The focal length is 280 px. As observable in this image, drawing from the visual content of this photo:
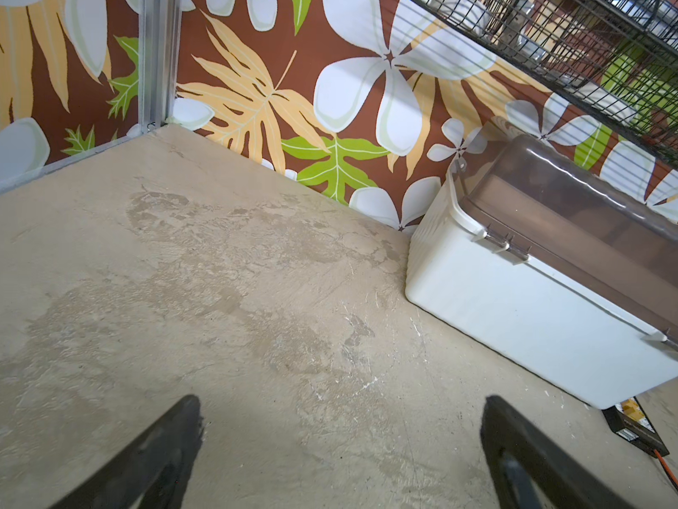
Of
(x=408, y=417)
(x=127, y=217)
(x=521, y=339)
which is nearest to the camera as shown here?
(x=408, y=417)

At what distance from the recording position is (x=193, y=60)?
453 mm

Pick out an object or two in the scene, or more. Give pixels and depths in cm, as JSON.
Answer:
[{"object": "brown lid", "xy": [591, 239], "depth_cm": 28.6}]

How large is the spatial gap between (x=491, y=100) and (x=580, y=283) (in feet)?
0.941

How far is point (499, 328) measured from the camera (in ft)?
1.170

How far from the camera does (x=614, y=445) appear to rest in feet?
1.171

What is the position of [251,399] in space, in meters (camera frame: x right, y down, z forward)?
(-0.067, 0.103, 0.221)

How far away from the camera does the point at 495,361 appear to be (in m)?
0.377

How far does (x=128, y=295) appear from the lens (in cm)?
23.7

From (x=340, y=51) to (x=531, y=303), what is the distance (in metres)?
0.413

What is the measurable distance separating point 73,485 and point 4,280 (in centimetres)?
14.9

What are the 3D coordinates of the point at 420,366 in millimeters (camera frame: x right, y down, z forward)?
(90, 115, 316)

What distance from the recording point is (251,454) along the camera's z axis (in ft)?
0.642

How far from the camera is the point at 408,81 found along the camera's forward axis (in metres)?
0.435

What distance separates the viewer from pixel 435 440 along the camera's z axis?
0.260 m

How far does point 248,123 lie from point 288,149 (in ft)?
0.256

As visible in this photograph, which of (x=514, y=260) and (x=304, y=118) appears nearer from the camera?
(x=514, y=260)

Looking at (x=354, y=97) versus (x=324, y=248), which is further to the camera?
(x=354, y=97)
